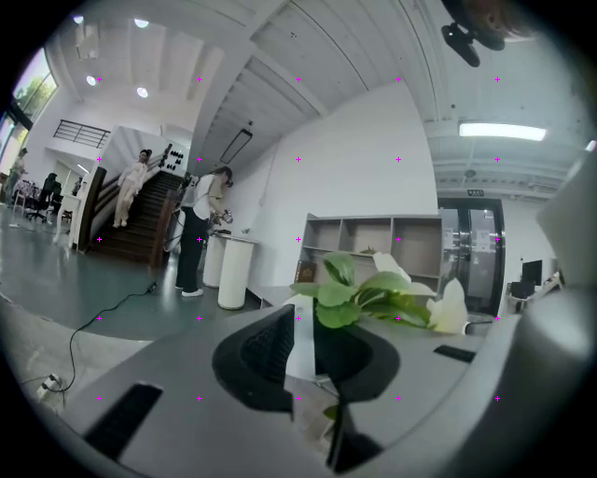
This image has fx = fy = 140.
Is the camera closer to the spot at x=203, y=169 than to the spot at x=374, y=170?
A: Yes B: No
B: No
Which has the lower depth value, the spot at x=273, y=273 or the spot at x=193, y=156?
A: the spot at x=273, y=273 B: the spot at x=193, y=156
A: the spot at x=273, y=273
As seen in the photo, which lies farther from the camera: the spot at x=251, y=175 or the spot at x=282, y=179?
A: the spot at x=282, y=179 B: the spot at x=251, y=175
B: the spot at x=251, y=175
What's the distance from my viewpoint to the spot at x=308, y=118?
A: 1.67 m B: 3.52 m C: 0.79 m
A: 1.67 m
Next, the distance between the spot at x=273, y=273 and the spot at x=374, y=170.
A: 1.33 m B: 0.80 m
A: 1.33 m
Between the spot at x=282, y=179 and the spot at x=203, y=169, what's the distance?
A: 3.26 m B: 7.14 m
A: 3.26 m
